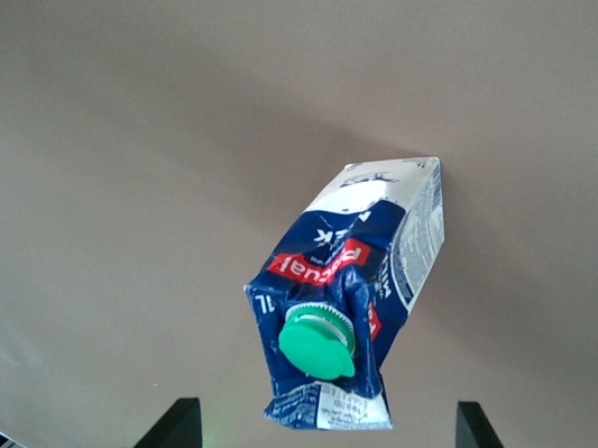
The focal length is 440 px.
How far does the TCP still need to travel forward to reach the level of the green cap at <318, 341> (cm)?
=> 1
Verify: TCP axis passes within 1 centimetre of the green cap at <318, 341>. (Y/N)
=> N
